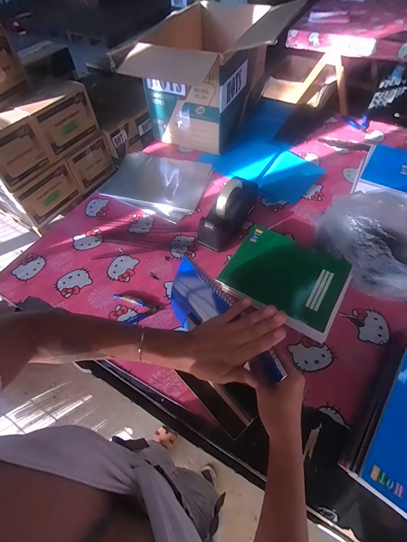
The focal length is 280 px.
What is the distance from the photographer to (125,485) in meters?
0.258

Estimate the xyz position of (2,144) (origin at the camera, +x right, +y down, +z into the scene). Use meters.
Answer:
(-1.087, -0.686, 1.495)

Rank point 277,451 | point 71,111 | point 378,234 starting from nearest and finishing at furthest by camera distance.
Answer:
1. point 277,451
2. point 378,234
3. point 71,111

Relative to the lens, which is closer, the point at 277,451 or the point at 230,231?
the point at 277,451

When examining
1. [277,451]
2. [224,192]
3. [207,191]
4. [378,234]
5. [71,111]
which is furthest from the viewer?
[71,111]

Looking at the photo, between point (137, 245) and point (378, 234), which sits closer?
point (378, 234)

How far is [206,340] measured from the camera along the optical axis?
405 mm

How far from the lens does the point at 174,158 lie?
99.4 centimetres

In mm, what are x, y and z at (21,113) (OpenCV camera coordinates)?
(-1029, -895, 1566)

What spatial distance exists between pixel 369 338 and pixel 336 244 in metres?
0.219

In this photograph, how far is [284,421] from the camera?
35.1 centimetres

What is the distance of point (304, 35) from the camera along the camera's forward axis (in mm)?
1789

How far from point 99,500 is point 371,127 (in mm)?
1324

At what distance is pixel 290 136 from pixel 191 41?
1.900 ft

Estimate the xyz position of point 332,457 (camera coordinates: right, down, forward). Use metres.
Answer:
(0.221, 0.321, 0.476)

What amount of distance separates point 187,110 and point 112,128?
4.610ft

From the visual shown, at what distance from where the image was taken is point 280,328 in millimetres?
366

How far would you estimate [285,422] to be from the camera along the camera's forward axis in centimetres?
35.0

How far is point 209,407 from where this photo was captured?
0.539 metres

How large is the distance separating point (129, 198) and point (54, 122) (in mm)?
1278

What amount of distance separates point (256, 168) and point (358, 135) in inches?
17.25

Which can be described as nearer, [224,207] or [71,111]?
[224,207]

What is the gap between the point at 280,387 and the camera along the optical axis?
36.6 centimetres
